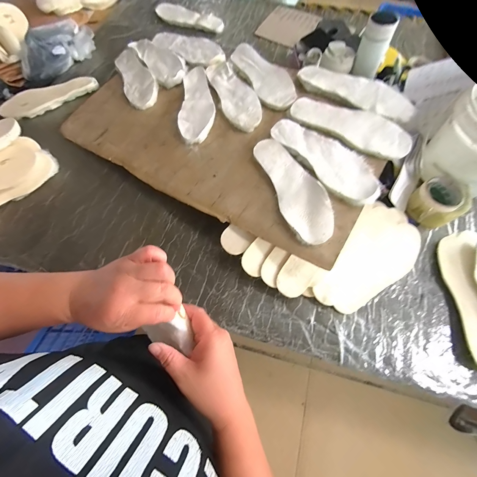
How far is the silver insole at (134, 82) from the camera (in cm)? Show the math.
Opposite edges: (117, 57), (152, 105)
Physical size ≈ 18.3 cm
Apparent size = √((152 − 117)² + (105 − 57)²) = 59 px
Focal length ≈ 240 px
Depth = focal length × physical size ÷ apparent size = 240 × 18.3 ÷ 59 = 74.4 cm
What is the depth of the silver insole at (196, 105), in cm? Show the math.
Opposite edges: (202, 66), (189, 144)
Physical size ≈ 21.3 cm
Apparent size = √((202 − 189)² + (144 − 66)²) = 79 px
Depth = focal length × physical size ÷ apparent size = 240 × 21.3 ÷ 79 = 64.7 cm
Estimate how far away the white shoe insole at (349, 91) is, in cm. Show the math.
Opposite edges: (297, 72), (415, 111)
Physical size ≈ 29.5 cm
Apparent size = √((415 − 297)² + (111 − 72)²) = 124 px
Depth = focal length × physical size ÷ apparent size = 240 × 29.5 ÷ 124 = 57.1 cm
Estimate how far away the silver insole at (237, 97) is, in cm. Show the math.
Opposite edges: (219, 63), (253, 131)
Physical size ≈ 20.2 cm
Apparent size = √((253 − 219)² + (131 − 63)²) = 76 px
Depth = focal length × physical size ÷ apparent size = 240 × 20.2 ÷ 76 = 63.8 cm
